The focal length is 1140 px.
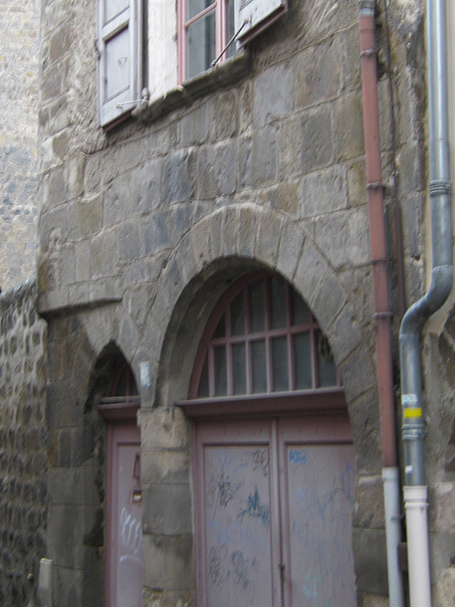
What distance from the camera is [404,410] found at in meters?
4.75

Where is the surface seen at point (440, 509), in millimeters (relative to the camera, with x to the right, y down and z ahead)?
(843, 817, 4674)

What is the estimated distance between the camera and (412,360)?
4.75m

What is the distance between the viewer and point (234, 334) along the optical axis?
668cm

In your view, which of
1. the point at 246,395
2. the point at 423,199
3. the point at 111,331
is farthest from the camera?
the point at 111,331

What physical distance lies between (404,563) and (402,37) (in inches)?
87.4

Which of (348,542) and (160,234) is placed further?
(160,234)

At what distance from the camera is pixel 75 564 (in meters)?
7.92

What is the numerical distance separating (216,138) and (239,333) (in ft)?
3.71

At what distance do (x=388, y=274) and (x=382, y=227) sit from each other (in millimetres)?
204

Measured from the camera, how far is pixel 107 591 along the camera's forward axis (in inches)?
310

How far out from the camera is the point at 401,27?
4.96m

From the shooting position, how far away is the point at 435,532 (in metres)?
4.68

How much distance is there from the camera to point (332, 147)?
550cm

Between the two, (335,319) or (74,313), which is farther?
(74,313)

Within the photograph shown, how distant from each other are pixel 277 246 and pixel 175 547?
2013 millimetres

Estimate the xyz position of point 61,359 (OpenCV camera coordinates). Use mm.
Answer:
(-1215, 411, 8346)

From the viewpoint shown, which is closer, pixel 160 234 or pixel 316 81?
pixel 316 81

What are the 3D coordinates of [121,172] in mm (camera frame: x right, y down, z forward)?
(-700, -869, 7543)

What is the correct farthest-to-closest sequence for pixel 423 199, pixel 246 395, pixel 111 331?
pixel 111 331 → pixel 246 395 → pixel 423 199

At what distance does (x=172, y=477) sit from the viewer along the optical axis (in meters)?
6.83

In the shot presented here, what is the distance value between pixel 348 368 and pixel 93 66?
3814 millimetres

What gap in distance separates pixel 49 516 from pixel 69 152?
8.71 feet
